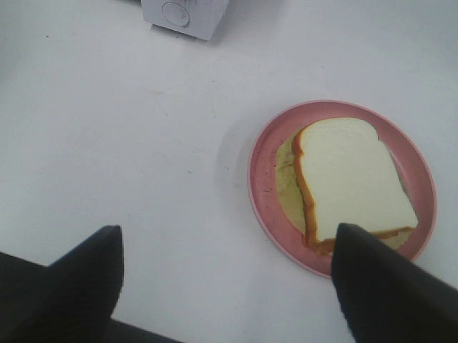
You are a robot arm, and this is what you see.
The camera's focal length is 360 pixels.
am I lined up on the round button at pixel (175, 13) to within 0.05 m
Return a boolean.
false

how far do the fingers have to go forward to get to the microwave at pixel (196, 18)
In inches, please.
Something like 14.6 in.

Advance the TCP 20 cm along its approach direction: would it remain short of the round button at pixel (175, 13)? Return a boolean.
true

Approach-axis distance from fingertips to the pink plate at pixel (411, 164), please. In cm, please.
The pink plate at pixel (411, 164): 28.3 cm.

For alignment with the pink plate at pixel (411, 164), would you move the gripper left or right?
Right, as far as I can tell.

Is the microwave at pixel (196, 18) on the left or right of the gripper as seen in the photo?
Left, judging by the image.

